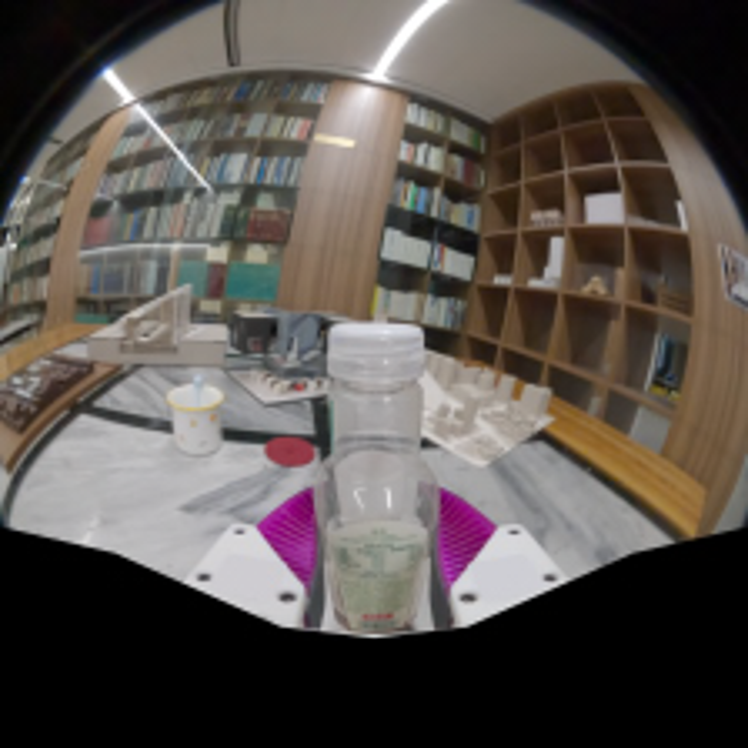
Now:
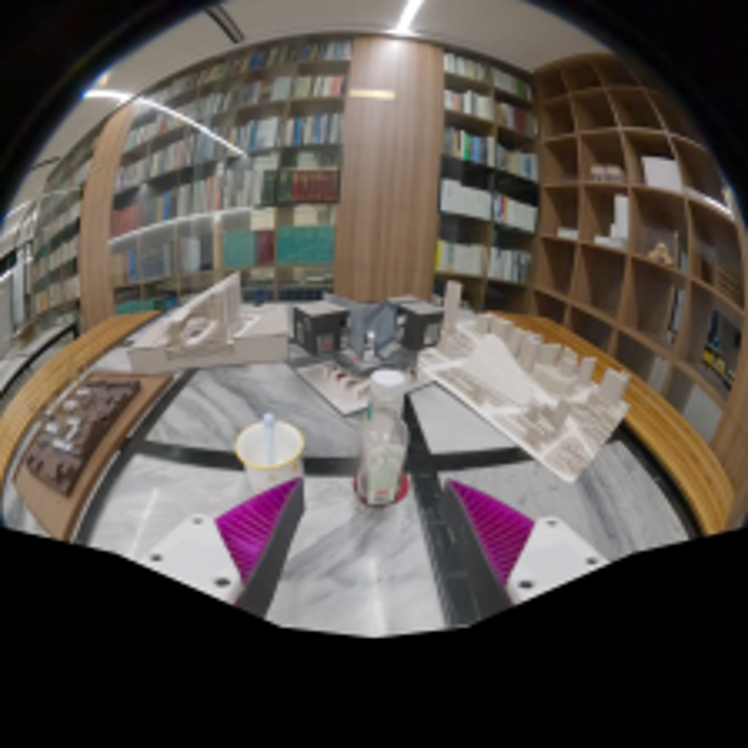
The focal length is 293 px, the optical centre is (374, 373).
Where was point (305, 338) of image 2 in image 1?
[239, 340]
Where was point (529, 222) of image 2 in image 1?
[465, 271]
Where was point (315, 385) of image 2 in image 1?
[244, 383]
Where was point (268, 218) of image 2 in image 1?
[223, 252]
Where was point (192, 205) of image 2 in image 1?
[157, 228]
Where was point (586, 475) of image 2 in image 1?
[499, 462]
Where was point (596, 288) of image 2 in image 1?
[529, 331]
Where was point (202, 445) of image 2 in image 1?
[139, 414]
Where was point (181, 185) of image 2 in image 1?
[152, 206]
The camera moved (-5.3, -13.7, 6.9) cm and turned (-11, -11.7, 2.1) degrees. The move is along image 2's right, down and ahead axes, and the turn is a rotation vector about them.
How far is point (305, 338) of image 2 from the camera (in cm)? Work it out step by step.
Match in image 1: (239, 340)
Lens distortion: too large to triangulate
Depth ≈ 66.7 cm
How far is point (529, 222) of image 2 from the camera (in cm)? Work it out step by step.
Match in image 1: (465, 271)
Lens distortion: too large to triangulate
Depth ≈ 200.7 cm
